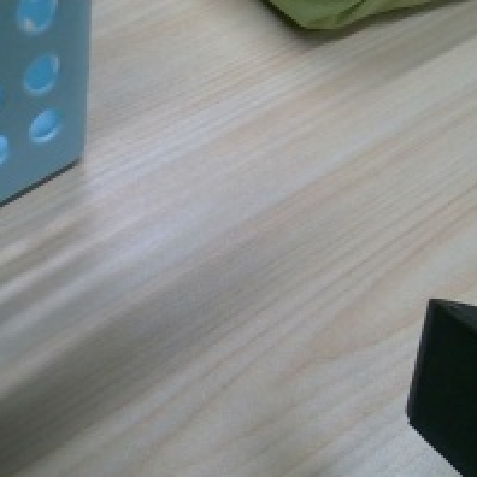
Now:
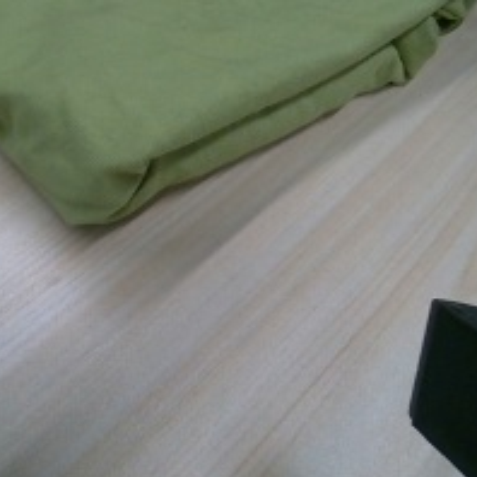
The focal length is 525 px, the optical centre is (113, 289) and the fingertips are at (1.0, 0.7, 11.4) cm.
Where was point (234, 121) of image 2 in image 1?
out of view
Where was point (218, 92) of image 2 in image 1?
out of view
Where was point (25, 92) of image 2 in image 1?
out of view
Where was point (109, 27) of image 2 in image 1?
out of view
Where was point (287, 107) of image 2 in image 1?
out of view
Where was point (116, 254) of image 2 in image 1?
[331, 58]
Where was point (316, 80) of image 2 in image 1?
out of view
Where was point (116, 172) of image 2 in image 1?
out of view
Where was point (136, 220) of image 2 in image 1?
[352, 35]
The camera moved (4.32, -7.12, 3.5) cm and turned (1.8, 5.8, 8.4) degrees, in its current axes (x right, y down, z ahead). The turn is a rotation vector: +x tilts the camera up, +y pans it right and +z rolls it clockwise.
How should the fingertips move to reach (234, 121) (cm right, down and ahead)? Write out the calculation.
Same point in image 1: out of view, so can't triangulate
Estimated depth ≈ 14.9 cm
Right of the camera = (x − centre x) × depth / focal length = (234 − 113) × 14.9 / 525 = 3.4 cm
Down from the camera = (y − centre y) × depth / focal length = (121 − 289) × 14.9 / 525 = -4.8 cm
From the fingertips = (right, down, depth) − fingertips = (3.4, -4.8, 14.9) − (1.0, 0.7, 11.4) = (2.4, -5.5, 3.5) cm
Between the fingers? no
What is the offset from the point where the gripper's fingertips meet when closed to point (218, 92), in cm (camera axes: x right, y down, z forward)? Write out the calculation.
Same point in image 1: out of view, so can't triangulate
Estimated depth ≈ 13.7 cm
Right of the camera = (x − centre x) × depth / focal length = (218 − 113) × 13.7 / 525 = 2.7 cm
Down from the camera = (y − centre y) × depth / focal length = (92 − 289) × 13.7 / 525 = -5.1 cm
From the fingertips = (right, down, depth) − fingertips = (2.7, -5.1, 13.7) − (1.0, 0.7, 11.4) = (1.7, -5.8, 2.3) cm
Between the fingers? no
